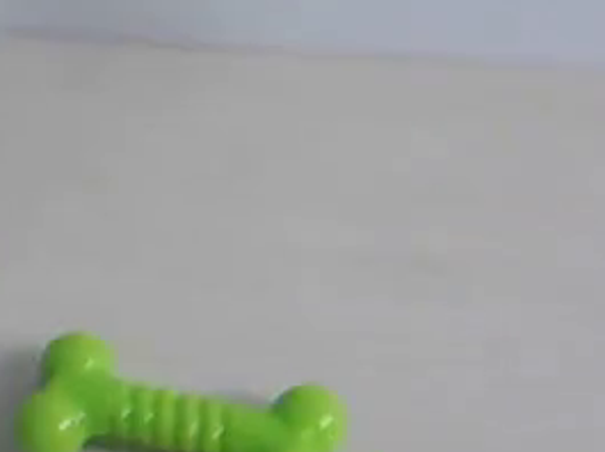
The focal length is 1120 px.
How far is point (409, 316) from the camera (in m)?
0.51
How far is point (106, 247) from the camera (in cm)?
55.1
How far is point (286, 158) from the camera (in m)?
0.58
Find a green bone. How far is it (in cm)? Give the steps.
Position in the image: (179, 418)
Edges: (31, 395), (340, 442)
Size in pixels = √((340 - 31)² + (442 - 395)²) = 313 px
True size ≈ 12.9 cm
Distance from the camera = focal length × true size / size in pixels = 1120 × 12.9 / 313 = 46.2 cm
